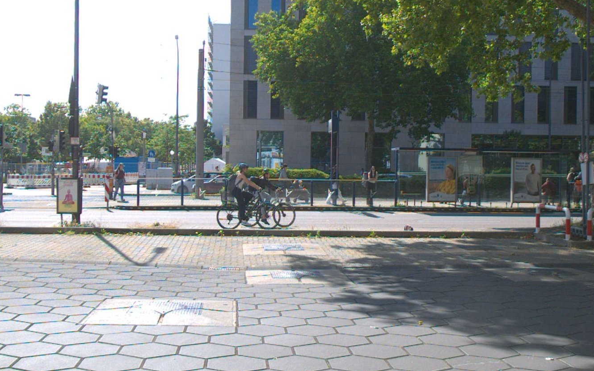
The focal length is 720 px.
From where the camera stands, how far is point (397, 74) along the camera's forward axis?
50.1 metres

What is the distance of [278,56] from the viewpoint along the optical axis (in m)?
51.3

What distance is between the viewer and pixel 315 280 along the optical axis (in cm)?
1063

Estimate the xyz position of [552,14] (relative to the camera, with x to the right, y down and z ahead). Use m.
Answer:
(9.85, -6.31, 27.82)

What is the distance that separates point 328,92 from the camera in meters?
56.3

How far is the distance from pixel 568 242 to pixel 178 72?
42812 millimetres

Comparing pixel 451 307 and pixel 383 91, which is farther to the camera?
pixel 383 91

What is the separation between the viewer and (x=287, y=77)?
51621 millimetres

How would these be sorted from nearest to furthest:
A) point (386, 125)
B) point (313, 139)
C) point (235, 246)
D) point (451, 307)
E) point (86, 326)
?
point (86, 326), point (451, 307), point (235, 246), point (386, 125), point (313, 139)

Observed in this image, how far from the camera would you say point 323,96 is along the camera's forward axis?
175ft

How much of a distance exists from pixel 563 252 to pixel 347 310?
7.27 metres

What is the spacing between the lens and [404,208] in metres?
30.3

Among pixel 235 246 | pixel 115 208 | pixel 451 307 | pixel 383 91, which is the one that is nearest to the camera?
pixel 451 307

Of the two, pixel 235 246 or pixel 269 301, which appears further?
pixel 235 246

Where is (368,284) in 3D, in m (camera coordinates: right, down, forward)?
(1.02, 1.34, 10.32)

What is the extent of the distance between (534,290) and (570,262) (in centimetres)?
332

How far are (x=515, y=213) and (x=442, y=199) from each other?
301cm

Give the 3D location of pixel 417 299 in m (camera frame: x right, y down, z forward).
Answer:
(1.50, 1.35, 9.05)

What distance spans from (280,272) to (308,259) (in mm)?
1749

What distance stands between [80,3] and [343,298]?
13491mm

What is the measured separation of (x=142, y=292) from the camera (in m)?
9.27

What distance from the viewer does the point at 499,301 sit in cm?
891

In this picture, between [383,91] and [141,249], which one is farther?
[383,91]
